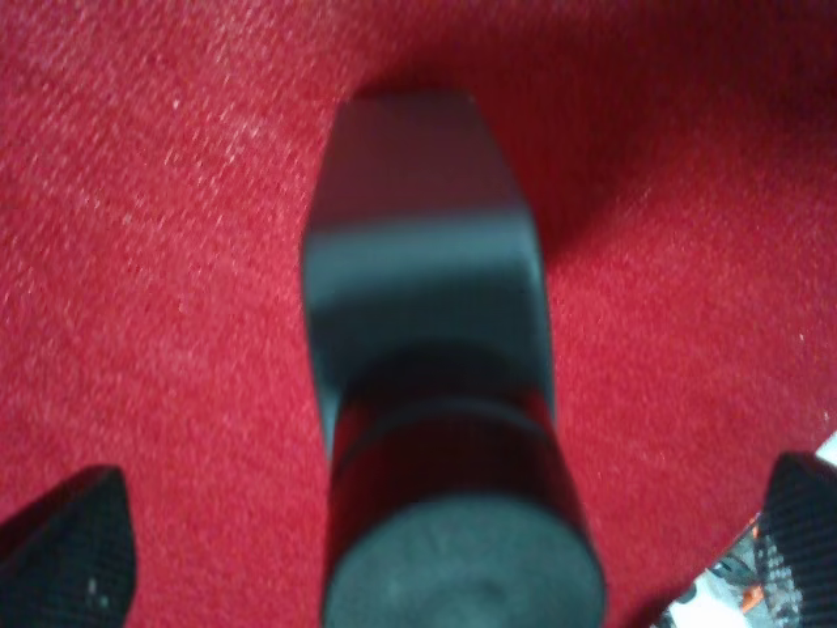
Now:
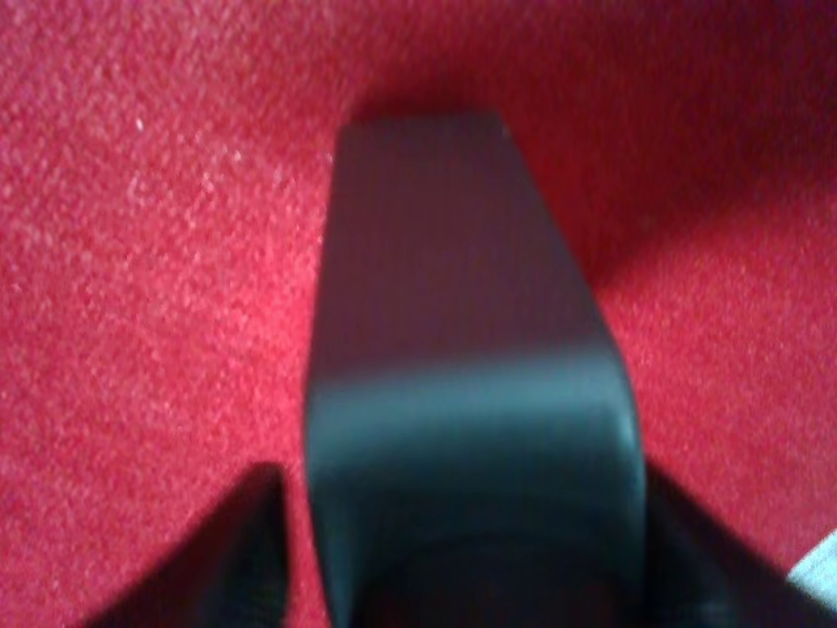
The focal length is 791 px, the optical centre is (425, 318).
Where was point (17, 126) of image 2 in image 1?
[76, 106]
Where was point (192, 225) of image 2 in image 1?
[216, 192]
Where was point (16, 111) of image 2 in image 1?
[75, 94]
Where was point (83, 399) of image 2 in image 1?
[117, 349]
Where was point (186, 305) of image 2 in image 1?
[209, 263]
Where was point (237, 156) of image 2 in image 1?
[255, 132]
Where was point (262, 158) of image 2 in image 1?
[275, 134]
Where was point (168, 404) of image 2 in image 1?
[190, 354]
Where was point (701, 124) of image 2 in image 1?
[641, 106]
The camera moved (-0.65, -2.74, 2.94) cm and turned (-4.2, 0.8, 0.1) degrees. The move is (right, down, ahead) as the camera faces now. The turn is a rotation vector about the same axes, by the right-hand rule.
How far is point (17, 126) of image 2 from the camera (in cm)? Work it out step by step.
Same point in image 1: (76, 106)
Lens distortion: small
With the camera's turn undone = (76, 106) rotated by (4.2, -0.8, -0.1) degrees = (54, 42)
Shift in y = 42 - 126 = -84 px
Pixels from centre = 42 - 318 = -276 px
Depth = (focal length × move down - pixels from centre × move ahead) / shift = (791 × (-2.74) - (-276) × 2.94) / (-84) = (-2167.34 - (-811.44)) / (-84) = -1355.9 / (-84) = 16.1 cm
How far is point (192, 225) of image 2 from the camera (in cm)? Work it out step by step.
Same point in image 1: (216, 192)
Lens distortion: small
With the camera's turn undone = (216, 192) rotated by (4.2, -0.8, -0.1) degrees = (201, 132)
Shift in y = 132 - 225 = -93 px
Pixels from centre = 132 - 318 = -186 px
Depth = (focal length × move down - pixels from centre × move ahead) / shift = (791 × (-2.74) - (-186) × 2.94) / (-93) = (-2167.34 - (-546.84)) / (-93) = -1620.5 / (-93) = 17.4 cm
